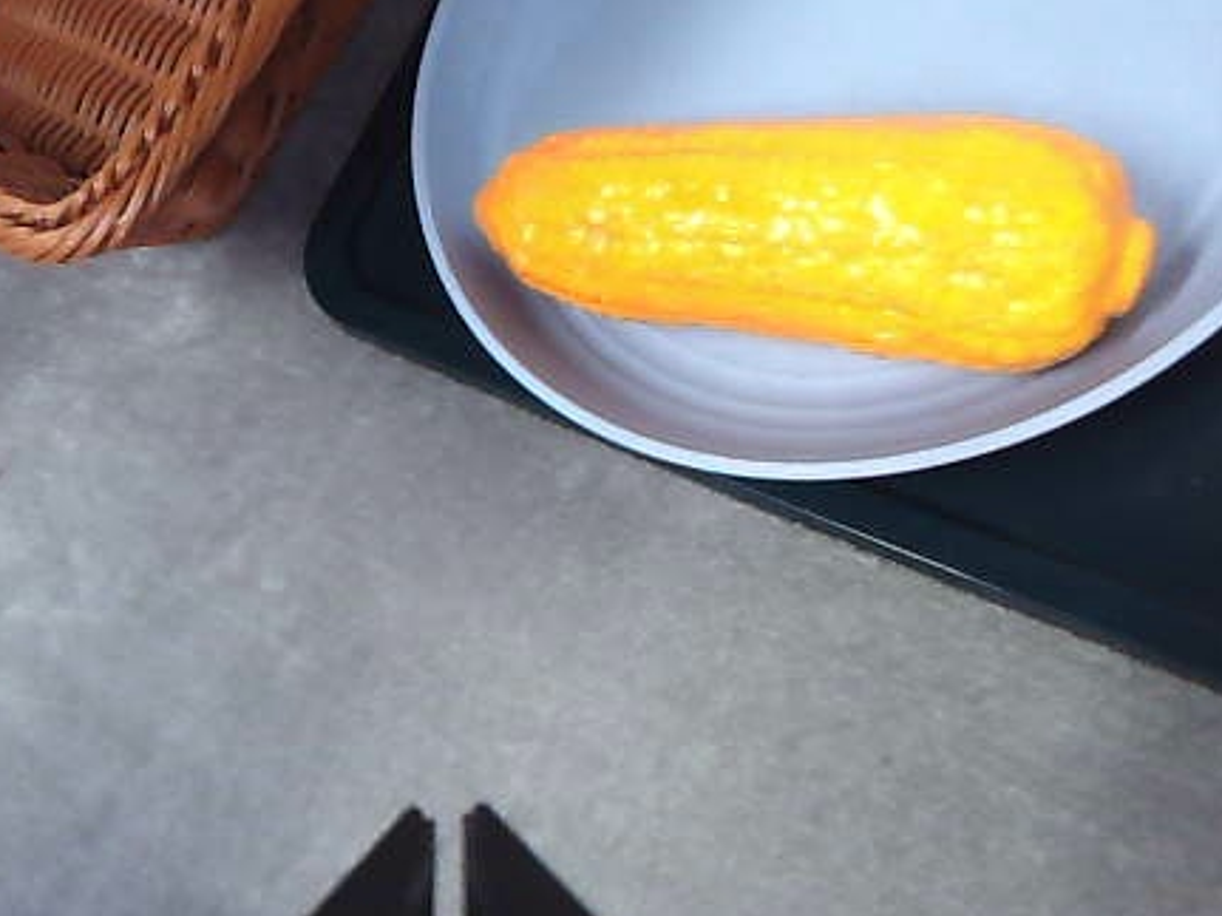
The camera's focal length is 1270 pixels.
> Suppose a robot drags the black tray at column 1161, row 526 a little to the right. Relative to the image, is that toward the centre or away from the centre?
away from the centre
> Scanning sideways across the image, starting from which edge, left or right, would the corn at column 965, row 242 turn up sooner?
right
